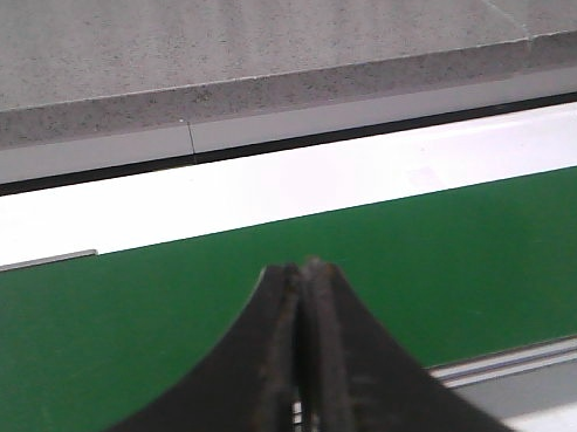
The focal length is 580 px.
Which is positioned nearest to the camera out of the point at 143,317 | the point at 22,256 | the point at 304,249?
the point at 143,317

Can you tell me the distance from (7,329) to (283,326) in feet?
1.171

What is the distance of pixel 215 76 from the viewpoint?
0.601 m

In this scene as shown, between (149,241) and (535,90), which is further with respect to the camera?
(535,90)

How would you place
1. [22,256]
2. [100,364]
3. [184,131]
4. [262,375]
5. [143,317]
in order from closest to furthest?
[262,375]
[100,364]
[143,317]
[22,256]
[184,131]

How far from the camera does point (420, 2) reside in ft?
2.361

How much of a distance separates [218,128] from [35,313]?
0.982 ft

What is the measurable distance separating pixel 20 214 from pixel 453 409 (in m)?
0.593

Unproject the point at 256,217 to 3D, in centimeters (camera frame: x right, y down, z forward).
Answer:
(-3.1, 0.1, 56.2)

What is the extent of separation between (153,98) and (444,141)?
12.55 inches

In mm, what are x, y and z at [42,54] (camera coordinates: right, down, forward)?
(-285, -188, 666)

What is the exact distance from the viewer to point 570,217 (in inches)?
17.10

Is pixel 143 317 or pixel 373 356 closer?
pixel 373 356

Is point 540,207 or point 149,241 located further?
point 149,241

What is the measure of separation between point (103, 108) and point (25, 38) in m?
0.211

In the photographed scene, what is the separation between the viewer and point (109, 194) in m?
0.604

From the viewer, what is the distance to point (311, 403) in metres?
0.100

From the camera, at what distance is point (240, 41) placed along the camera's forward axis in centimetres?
66.8

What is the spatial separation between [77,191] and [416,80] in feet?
1.267

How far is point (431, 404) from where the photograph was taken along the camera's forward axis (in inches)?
2.61

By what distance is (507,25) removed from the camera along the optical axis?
64.8cm

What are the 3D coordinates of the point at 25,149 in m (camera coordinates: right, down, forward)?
(-0.273, -0.070, 0.603)

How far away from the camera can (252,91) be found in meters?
0.608
